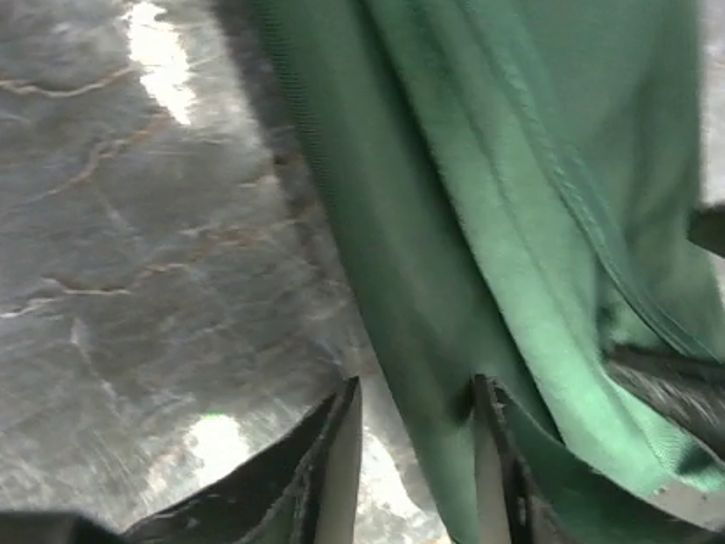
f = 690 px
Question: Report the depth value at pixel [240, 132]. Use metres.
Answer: 0.115 metres or so.

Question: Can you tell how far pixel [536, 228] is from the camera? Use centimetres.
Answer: 13.4 centimetres.

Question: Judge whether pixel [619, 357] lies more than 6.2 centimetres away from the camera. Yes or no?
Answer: Yes

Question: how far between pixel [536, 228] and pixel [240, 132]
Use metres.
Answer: My estimate is 0.059 metres.

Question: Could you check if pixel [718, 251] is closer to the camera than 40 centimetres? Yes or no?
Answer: Yes

